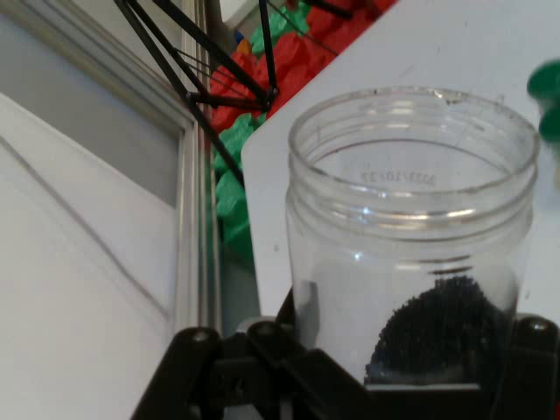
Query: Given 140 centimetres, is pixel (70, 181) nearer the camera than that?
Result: yes
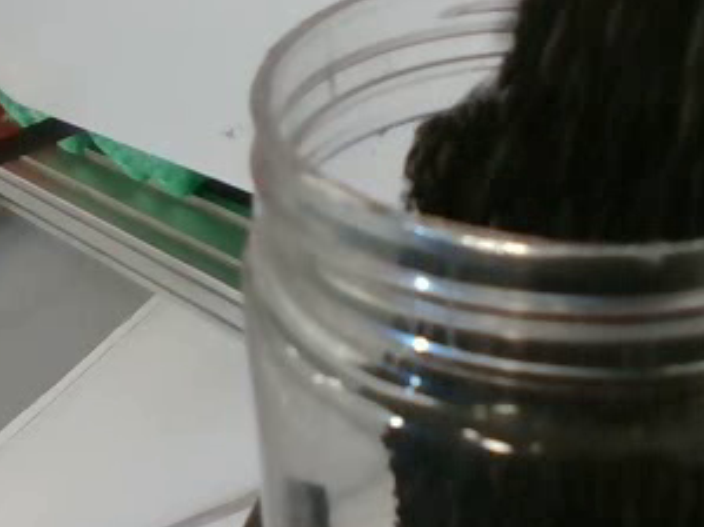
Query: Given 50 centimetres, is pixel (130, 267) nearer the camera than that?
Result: no
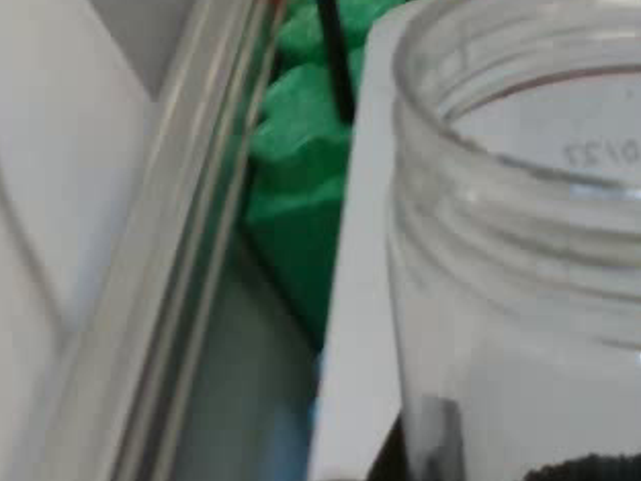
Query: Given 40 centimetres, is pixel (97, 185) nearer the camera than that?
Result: no
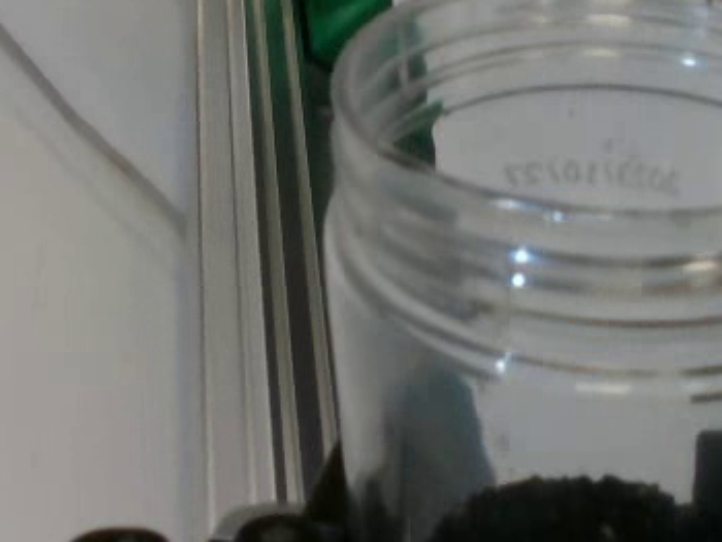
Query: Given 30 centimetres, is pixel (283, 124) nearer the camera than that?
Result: no
